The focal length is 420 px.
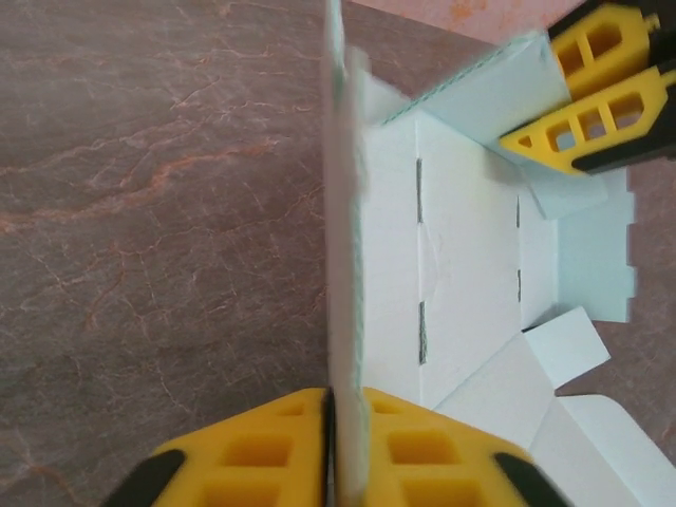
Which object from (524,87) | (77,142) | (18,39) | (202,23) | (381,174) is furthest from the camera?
(202,23)

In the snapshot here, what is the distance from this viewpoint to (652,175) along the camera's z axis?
499 mm

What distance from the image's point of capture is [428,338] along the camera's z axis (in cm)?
13.9

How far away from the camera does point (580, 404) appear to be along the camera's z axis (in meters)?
0.241

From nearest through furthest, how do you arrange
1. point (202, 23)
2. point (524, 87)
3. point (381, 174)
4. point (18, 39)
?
1. point (381, 174)
2. point (524, 87)
3. point (18, 39)
4. point (202, 23)

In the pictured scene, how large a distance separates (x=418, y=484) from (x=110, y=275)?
0.168 metres

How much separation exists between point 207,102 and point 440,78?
260 millimetres

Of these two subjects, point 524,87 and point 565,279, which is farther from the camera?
point 565,279

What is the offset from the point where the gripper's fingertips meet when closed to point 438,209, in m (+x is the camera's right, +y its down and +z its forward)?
(0.036, -0.051, 0.054)

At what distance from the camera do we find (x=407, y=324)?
4.98 inches

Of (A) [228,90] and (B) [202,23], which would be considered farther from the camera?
(B) [202,23]

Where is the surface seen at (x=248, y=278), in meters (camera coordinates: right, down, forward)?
(-0.042, 0.012, 0.208)

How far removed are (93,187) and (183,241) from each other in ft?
0.168

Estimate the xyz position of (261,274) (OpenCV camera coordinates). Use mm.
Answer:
(-36, 10, 212)

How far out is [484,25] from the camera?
52.7 cm

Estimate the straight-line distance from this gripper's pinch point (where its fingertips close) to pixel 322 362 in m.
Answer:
0.105

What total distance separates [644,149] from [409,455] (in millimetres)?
132

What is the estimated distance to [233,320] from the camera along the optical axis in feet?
0.629

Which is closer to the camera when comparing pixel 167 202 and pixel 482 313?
pixel 482 313

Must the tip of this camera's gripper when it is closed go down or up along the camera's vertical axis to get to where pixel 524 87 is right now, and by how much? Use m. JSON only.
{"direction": "up", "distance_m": 0.092}

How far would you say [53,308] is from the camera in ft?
0.542

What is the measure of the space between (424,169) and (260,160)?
0.474ft

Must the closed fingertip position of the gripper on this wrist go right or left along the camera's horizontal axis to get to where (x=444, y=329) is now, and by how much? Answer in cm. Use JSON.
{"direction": "right", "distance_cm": 3.9}

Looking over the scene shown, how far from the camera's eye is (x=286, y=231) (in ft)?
0.766

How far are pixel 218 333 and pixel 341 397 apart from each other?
120mm

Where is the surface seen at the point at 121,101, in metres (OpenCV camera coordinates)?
(-0.124, -0.089, 0.242)

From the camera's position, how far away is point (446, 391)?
0.152 m
